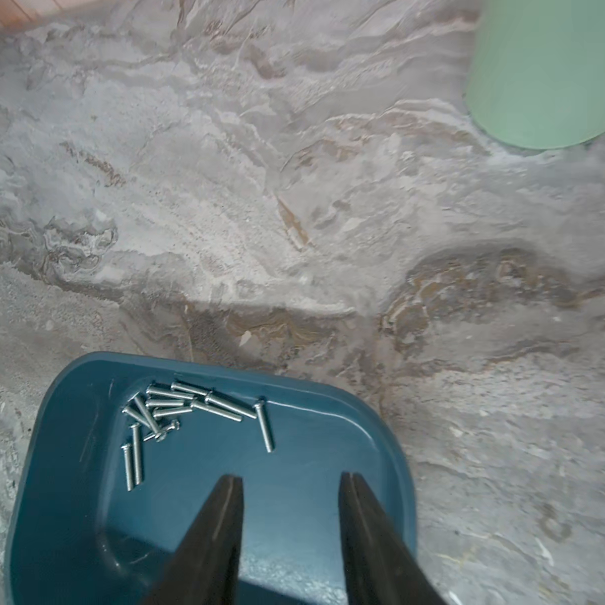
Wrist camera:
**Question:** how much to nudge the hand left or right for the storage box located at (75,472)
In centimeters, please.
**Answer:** About 16 cm to the left, I think.

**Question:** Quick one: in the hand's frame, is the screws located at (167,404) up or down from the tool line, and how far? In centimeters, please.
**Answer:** The gripper should go 10 cm down.

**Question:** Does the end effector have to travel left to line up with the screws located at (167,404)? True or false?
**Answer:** True.

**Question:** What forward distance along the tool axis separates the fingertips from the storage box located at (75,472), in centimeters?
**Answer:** 11 cm in the pointing direction.

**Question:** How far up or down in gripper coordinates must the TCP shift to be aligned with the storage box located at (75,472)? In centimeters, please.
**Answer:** Move the gripper 13 cm down.

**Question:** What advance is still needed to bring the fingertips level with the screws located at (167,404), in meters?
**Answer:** About 0.15 m.

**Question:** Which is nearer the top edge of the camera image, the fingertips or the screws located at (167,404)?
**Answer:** The screws located at (167,404) is closer to the top edge than the fingertips.

